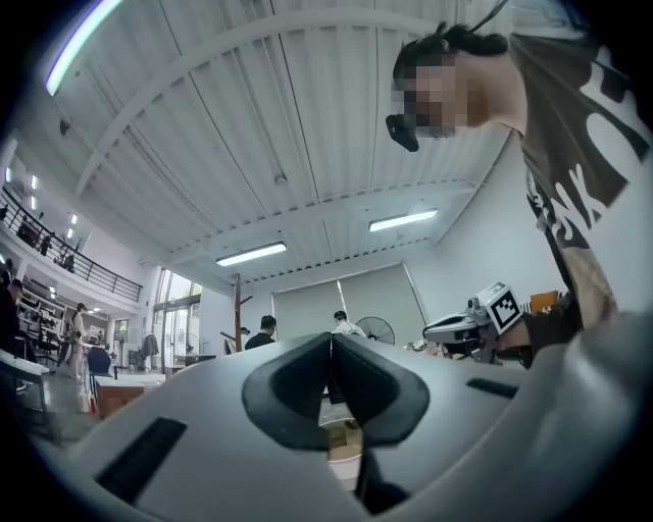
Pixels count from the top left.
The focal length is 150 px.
camera proximity the stand at pixel <238, 305> vs the spot at <231, 293> - The stand at pixel <238, 305>
camera proximity the spot at <221, 330> vs the spot at <378, 320> - The spot at <378, 320>
camera proximity the spot at <345, 252> vs the spot at <244, 230> - The spot at <244, 230>
camera proximity the spot at <400, 171> vs the spot at <464, 203> - The spot at <400, 171>
est. distance the stand at pixel <238, 305> to the spot at <400, 171> - 2.35 metres
